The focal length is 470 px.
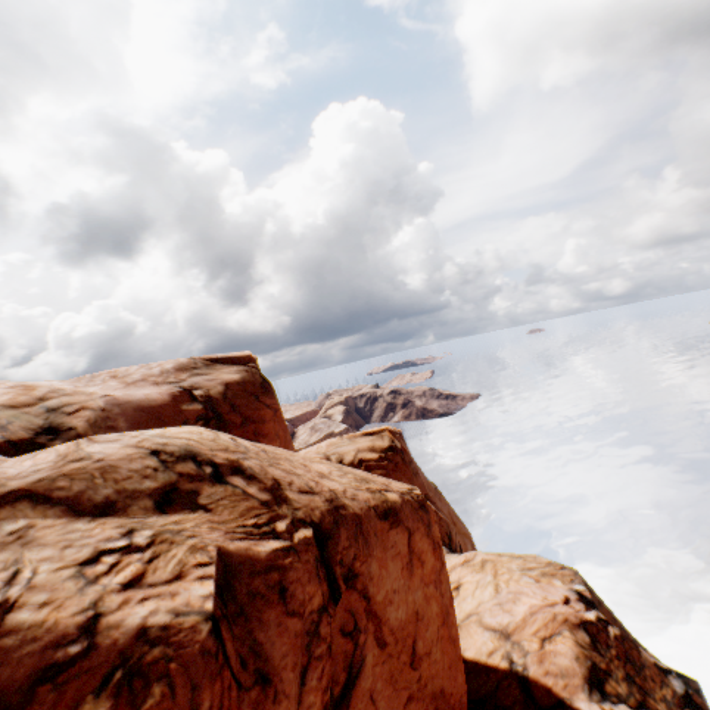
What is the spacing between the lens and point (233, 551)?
986 cm

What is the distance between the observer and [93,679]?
22.8 feet

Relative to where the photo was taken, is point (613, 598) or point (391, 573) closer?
point (391, 573)

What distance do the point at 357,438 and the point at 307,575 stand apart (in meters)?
30.3

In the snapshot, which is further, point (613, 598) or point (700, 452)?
point (700, 452)

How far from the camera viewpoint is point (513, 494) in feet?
232

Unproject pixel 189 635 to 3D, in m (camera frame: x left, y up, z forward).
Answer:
(2.46, -4.18, 7.69)

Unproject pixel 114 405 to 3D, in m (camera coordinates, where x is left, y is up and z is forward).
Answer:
(7.96, -1.62, 16.48)

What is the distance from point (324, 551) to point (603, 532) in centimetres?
5322

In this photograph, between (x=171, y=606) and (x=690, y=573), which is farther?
(x=690, y=573)

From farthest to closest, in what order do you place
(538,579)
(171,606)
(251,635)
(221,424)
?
1. (538,579)
2. (221,424)
3. (251,635)
4. (171,606)

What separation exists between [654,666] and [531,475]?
2424 inches

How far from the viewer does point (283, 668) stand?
354 inches

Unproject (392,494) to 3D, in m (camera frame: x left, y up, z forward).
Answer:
(-1.35, -4.71, 16.60)

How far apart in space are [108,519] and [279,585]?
3.66 m

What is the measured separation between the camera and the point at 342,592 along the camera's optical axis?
11869 millimetres

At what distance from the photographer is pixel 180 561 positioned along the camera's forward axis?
29.7 ft

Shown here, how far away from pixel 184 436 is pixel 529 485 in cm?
6864

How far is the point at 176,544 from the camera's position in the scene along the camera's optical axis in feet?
31.3

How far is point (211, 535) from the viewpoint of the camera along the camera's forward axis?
1006 cm

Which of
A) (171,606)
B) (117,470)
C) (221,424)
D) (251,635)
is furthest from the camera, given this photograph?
(221,424)

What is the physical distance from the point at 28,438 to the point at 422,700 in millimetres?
12940

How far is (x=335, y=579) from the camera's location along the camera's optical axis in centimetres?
1189
